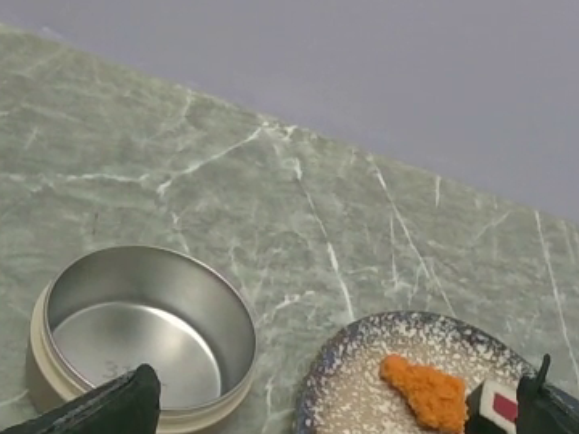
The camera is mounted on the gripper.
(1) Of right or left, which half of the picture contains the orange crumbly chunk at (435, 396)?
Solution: right
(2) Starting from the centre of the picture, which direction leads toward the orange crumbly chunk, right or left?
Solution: right
